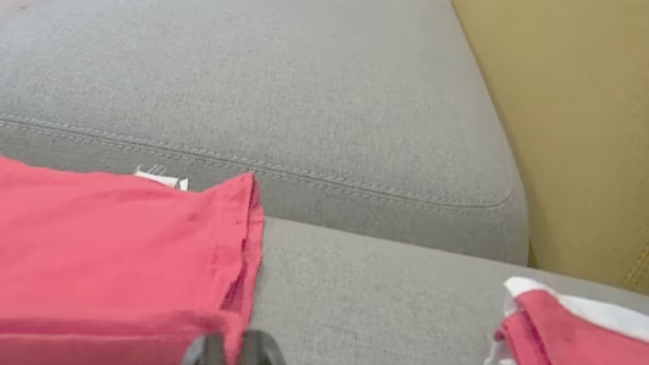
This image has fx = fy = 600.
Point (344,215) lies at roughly 46.1 cm from the camera.
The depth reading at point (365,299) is 26.3 cm.
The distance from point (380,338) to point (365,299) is 2.6 cm.
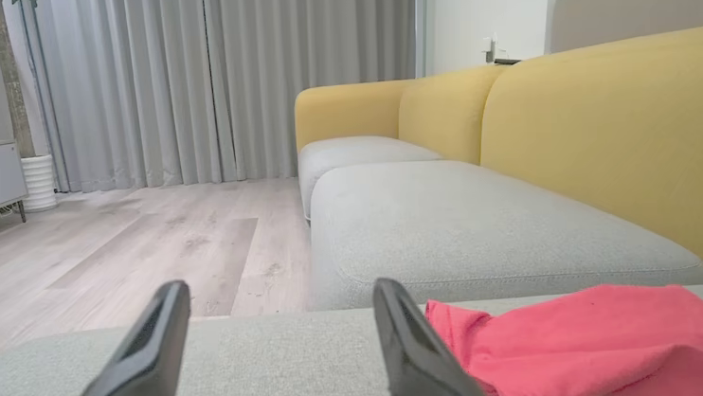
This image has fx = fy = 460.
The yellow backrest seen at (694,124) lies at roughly 84.2 cm from the camera.
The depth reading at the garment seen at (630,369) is 26.3 cm.
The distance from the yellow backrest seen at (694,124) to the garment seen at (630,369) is 73.4 cm.
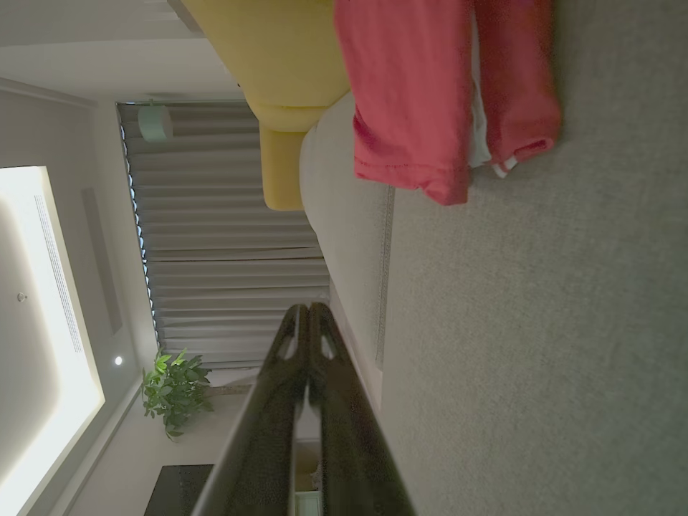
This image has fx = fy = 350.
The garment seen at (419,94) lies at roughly 19.7 cm from the camera.
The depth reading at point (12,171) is 215.7 cm.
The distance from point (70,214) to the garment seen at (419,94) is 347.6 cm.
